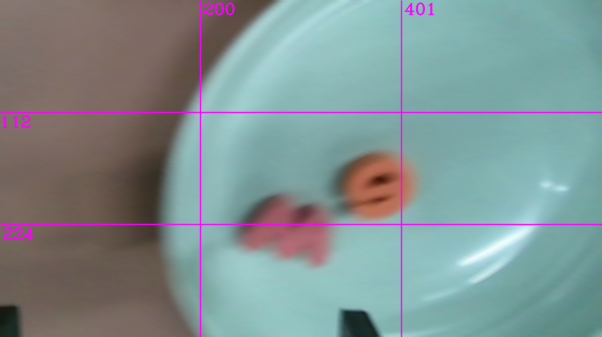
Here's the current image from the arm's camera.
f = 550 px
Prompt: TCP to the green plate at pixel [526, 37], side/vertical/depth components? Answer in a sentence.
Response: Expressed in the hand's own frame, the displacement to the green plate at pixel [526, 37] is 0.119 metres to the right, 0.087 metres up and 0.036 metres forward.

